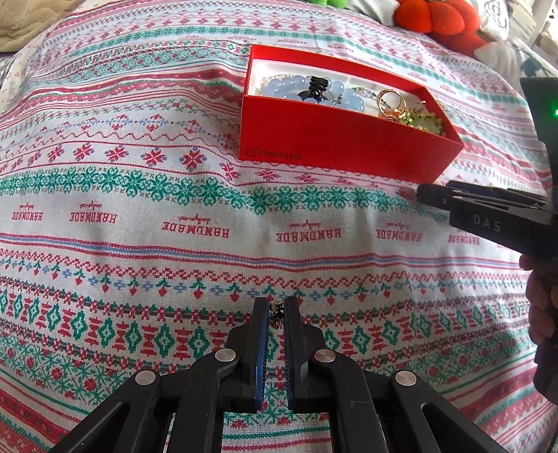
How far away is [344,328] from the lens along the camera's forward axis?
0.444 ft

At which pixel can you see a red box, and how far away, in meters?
(334,143), 0.173 meters

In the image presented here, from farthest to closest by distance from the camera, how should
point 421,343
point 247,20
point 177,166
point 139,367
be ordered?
point 247,20, point 177,166, point 421,343, point 139,367

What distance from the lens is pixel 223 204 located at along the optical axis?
0.155 m

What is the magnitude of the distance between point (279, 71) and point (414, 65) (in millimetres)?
322

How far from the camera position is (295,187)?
0.172m

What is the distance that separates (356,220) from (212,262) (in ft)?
0.319

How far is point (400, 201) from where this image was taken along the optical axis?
17.8 cm

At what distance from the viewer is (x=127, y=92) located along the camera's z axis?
189 millimetres

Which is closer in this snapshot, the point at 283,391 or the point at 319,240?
the point at 283,391

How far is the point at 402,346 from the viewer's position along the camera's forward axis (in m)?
0.128

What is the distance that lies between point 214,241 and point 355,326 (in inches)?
3.77

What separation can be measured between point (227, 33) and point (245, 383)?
0.418 metres

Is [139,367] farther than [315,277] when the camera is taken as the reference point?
No

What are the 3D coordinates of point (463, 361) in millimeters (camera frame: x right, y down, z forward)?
(120, 83, 119)

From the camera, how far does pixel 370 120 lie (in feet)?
0.499

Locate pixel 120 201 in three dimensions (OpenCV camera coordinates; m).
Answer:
(-0.100, -0.021, 0.139)

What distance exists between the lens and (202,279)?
131 millimetres
